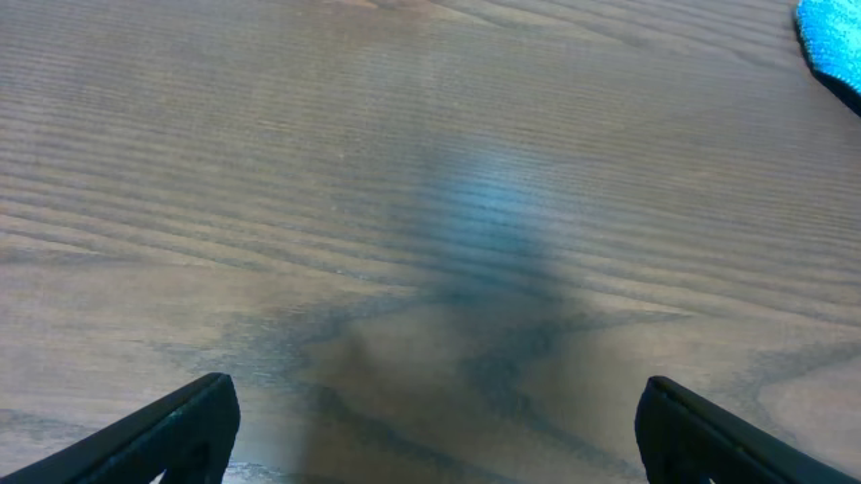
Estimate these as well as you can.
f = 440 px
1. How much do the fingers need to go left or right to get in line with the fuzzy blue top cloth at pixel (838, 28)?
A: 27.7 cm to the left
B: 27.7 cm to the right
B
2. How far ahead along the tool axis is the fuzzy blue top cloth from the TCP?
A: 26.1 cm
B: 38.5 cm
A
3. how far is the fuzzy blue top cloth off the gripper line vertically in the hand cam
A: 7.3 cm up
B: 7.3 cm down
A
